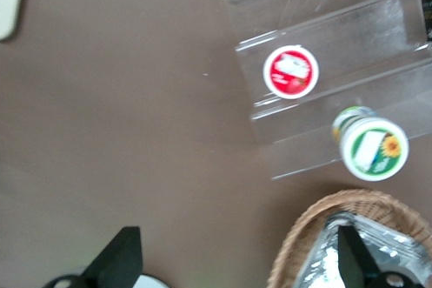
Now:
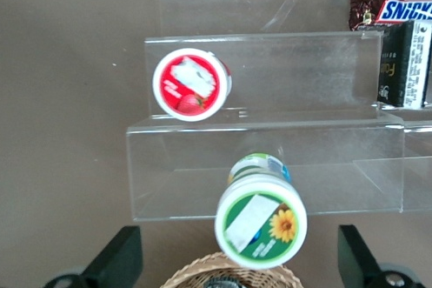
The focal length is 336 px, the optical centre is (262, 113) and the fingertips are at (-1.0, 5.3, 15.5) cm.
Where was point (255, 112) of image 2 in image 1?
[333, 79]
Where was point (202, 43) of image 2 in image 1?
[280, 38]
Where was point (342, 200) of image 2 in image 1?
[421, 125]
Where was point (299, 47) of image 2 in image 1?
[354, 18]
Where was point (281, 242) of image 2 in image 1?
[391, 158]
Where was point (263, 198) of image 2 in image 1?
[373, 132]
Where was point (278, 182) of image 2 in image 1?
[380, 119]
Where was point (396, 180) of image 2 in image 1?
out of view
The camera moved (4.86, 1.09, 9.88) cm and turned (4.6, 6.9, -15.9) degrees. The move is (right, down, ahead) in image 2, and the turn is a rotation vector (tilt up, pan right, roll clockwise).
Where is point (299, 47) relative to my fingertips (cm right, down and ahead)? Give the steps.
Match in image 1: (354, 18)
Lens distortion: small
Corrected for the turn = (354, 18) rotated by (-4.6, -6.9, 15.9) degrees = (329, 70)
Parallax in x = 329 - 299 = 30 px
Pixels from centre = 329 - 262 = 67 px
Depth = (focal length * move right - pixels from centre * move ahead) / parallax = (336 * 4.86 - 67 * 9.88) / 30 = (1632.96 - 661.96) / 30 = 971 / 30 = 32.4 cm
Right of the camera = (x - centre x) * depth / focal length = (299 - 262) * 32.4 / 336 = 3.6 cm
Down from the camera = (y - centre y) * depth / focal length = (47 - 113) * 32.4 / 336 = -6.4 cm
From the fingertips = (right, down, depth) - fingertips = (3.6, -6.4, 32.4) - (-1.0, 5.3, 15.5) = (4.6, -11.7, 16.9) cm
Is that point where the fingertips would close? no
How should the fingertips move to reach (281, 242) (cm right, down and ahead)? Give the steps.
Match in image 1: (391, 158)
Lens distortion: small
Corrected for the turn = (391, 158) rotated by (-4.6, -6.9, 15.9) degrees = (328, 211)
Parallax in x = 328 - 281 = 47 px
Pixels from centre = 328 - 262 = 66 px
Depth = (focal length * move right - pixels from centre * move ahead) / parallax = (336 * 4.86 - 66 * 9.88) / 47 = (1632.96 - 652.08) / 47 = 980.88 / 47 = 20.9 cm
Right of the camera = (x - centre x) * depth / focal length = (281 - 262) * 20.9 / 336 = 1.2 cm
Down from the camera = (y - centre y) * depth / focal length = (242 - 113) * 20.9 / 336 = 8.0 cm
From the fingertips = (right, down, depth) - fingertips = (1.2, 8.0, 20.9) - (-1.0, 5.3, 15.5) = (2.2, 2.7, 5.4) cm
Is that point where the fingertips would close? no
